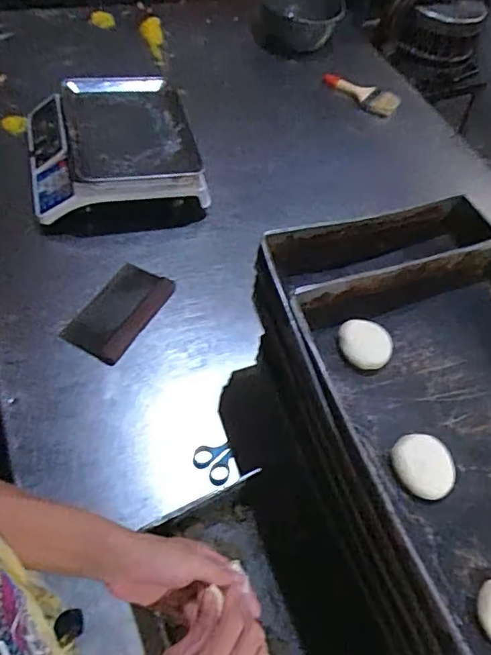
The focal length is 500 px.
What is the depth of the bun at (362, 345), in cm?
65.2
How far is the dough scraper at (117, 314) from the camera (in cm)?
89.7
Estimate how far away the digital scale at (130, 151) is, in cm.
105.7
